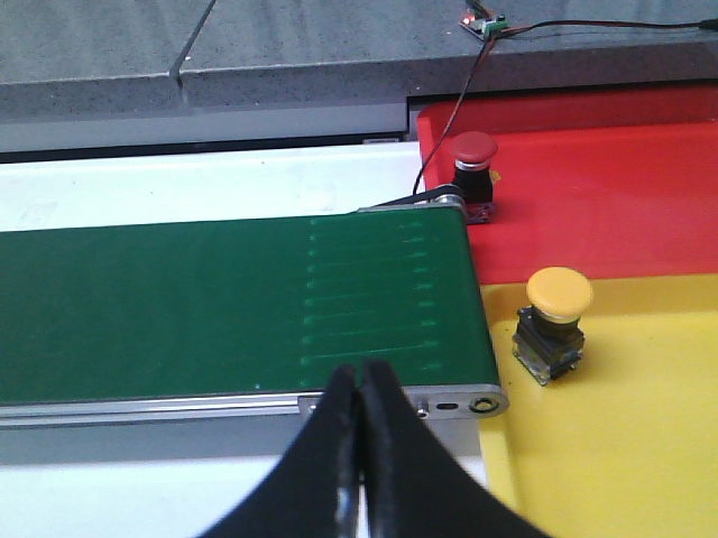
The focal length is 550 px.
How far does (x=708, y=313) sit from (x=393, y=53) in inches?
13.58

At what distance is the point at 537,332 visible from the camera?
351mm

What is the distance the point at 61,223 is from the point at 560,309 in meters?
0.46

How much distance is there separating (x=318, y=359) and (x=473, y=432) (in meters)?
0.12

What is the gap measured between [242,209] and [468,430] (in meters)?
0.30

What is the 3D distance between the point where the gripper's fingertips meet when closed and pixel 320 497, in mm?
49

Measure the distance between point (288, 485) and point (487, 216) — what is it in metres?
0.43

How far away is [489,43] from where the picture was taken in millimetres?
521

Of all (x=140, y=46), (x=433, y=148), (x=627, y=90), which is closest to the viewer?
(x=433, y=148)

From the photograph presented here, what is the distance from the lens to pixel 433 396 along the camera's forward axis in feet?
0.98

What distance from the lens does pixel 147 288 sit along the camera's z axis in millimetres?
367

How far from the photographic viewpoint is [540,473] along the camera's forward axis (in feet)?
1.08

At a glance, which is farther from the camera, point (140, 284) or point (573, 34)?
point (573, 34)

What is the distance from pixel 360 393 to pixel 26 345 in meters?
0.32

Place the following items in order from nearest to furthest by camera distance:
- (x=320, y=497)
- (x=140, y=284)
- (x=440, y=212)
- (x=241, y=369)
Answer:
(x=320, y=497), (x=241, y=369), (x=140, y=284), (x=440, y=212)

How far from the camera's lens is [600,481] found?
0.32m

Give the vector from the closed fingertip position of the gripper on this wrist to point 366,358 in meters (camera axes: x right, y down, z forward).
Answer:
(0.003, 0.027, 0.200)

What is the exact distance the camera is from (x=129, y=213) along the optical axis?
541 mm

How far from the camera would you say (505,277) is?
403 millimetres

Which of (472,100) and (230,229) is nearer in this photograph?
(230,229)

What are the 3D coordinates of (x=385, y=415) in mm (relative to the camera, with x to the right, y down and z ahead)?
(5, 26, 89)

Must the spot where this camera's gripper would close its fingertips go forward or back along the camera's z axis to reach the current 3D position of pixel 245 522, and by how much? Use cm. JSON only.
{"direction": "back", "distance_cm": 5.4}

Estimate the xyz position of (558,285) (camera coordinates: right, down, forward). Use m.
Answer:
(0.121, 0.018, 0.331)

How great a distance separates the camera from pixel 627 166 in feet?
1.73

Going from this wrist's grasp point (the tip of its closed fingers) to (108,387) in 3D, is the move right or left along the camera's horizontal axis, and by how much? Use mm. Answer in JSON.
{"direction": "left", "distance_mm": 143}

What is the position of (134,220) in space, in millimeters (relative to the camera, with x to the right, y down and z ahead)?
(-213, -34, 534)
